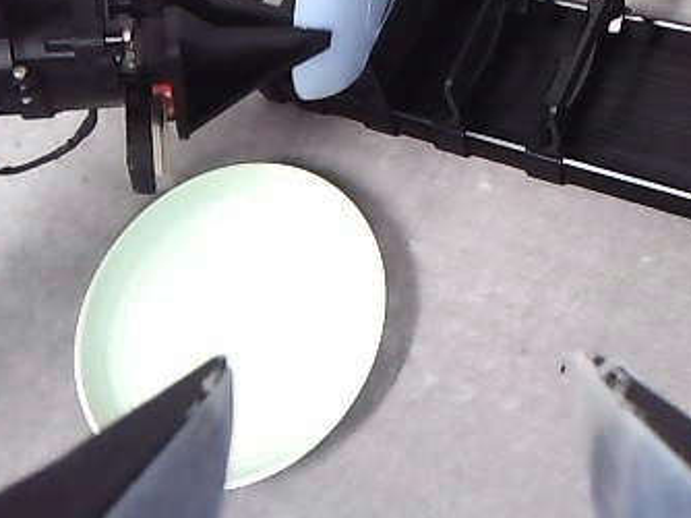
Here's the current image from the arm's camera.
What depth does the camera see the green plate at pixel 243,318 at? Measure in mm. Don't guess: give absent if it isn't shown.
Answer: Roughly 587 mm.
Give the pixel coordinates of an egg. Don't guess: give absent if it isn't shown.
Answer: absent
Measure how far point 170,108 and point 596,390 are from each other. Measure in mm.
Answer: roughly 340 mm
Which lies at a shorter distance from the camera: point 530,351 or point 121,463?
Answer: I'd say point 121,463.
